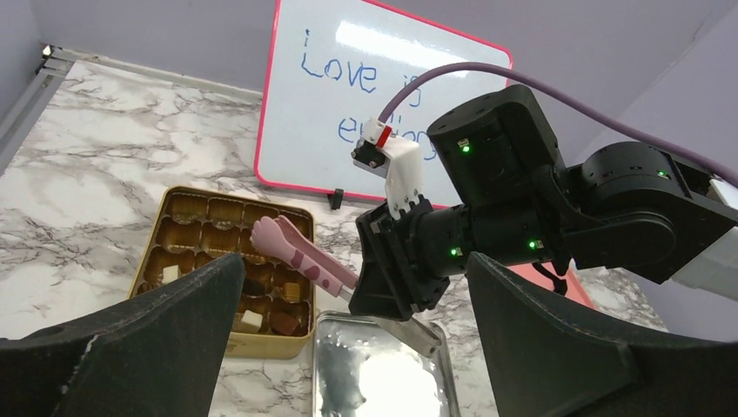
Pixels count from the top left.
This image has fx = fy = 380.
Is the end effector positioned to the right of the gold tin at (x=206, y=219)? Return JSON. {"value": true}
To get to the gold tin at (x=206, y=219) in this view, which way must the silver tray at (x=375, y=380) slide, left or right? Return JSON. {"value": "left"}
Would a 0.024 m advance along the gripper axis move the fingertips beyond the level of the silver tray at (x=375, y=380)? Return JSON. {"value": false}
Is the gold tin at (x=206, y=219) down or up from the silver tray at (x=375, y=380), going by the image? Return JSON. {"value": "up"}
